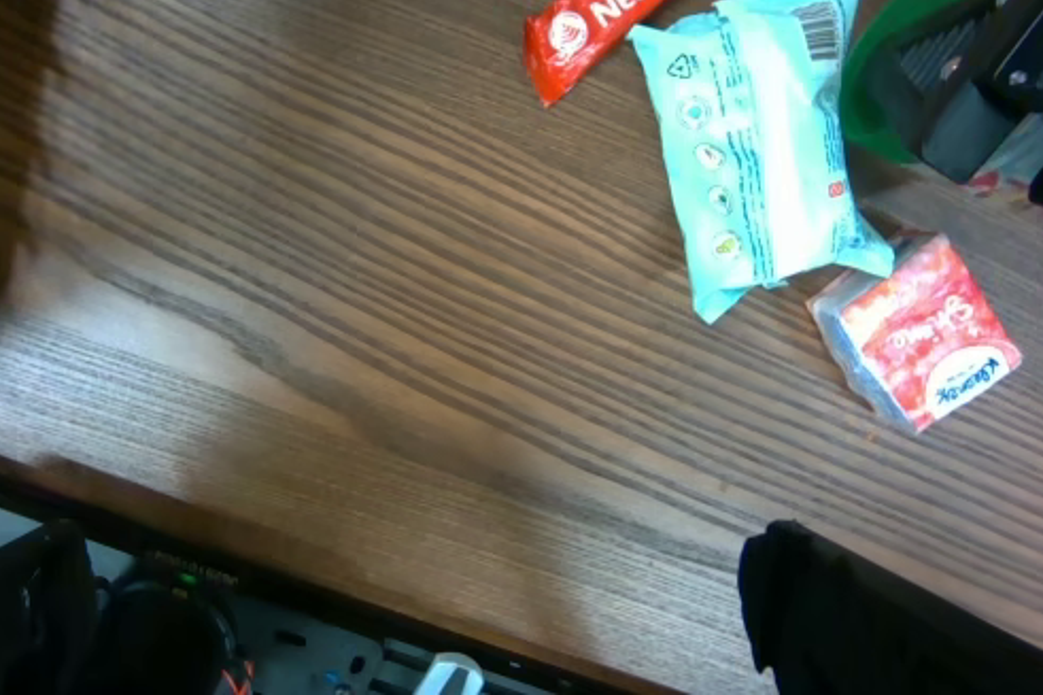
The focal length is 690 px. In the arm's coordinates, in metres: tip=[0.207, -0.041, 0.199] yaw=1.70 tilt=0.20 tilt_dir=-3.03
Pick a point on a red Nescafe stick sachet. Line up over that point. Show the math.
Red Nescafe stick sachet: pixel (587, 22)
Where the gripper would land: (423, 266)
Error right in the picture ≈ 0.062 m
Error up in the picture ≈ 0.100 m
Picture right, in the arm's axes = (cos(yaw), sin(yaw)) = (cos(1.70), sin(1.70)) = (-0.129, 0.992)
Picture up, in the arm's axes = (-sin(yaw), cos(yaw)) = (-0.992, -0.129)
Move = error right × picture right + error up × picture up = 0.062 × (-0.129, 0.992) + 0.100 × (-0.992, -0.129) = (-0.107, 0.049) m
New position = tip + move = (0.207, -0.041) + (-0.107, 0.049) = (0.100, 0.008) m
Distance to move = √((-0.107)² + 0.049²) = 0.118 m
Lined up before moving (within 0.02 m)? 0.118 ≥ 0.02, so no
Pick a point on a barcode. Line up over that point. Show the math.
Barcode: pixel (818, 18)
Where the gripper would land: (423, 266)
Error right in the picture ≈ 0.141 m
Error up in the picture ≈ 0.099 m
Picture right, in the arm's axes = (cos(yaw), sin(yaw)) = (cos(1.70), sin(1.70)) = (-0.129, 0.992)
Picture up, in the arm's axes = (-sin(yaw), cos(yaw)) = (-0.992, -0.129)
Move = error right × picture right + error up × picture up = 0.141 × (-0.129, 0.992) + 0.099 × (-0.992, -0.129) = (-0.116, 0.127) m
New position = tip + move = (0.207, -0.041) + (-0.116, 0.127) = (0.091, 0.086) m
Distance to move = √((-0.116)² + 0.127²) = 0.172 m
Lined up before moving (within 0.02 m)? 0.172 ≥ 0.02, so no
